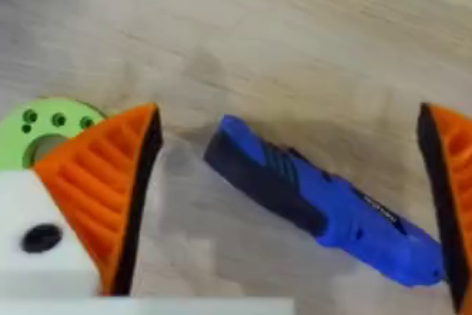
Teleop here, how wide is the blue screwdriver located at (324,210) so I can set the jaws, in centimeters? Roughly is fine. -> I'd say 5 centimeters.
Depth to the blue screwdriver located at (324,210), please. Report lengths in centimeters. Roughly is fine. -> Close to 36 centimeters.
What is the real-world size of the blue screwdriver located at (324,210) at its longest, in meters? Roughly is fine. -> Probably 0.20 meters.
